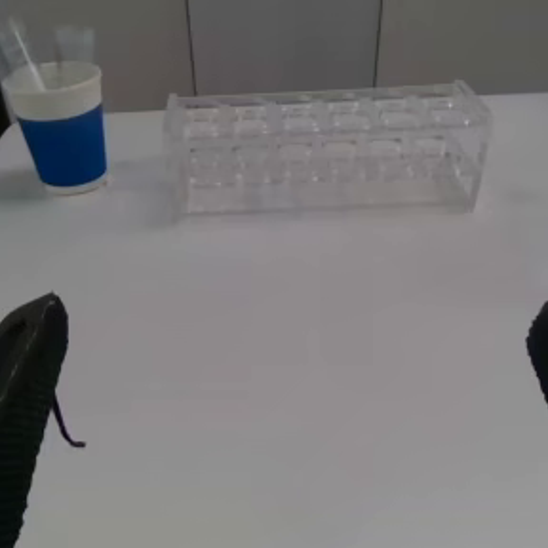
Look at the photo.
The blue-and-white paper cup is approximately 6.2 centimetres in width.
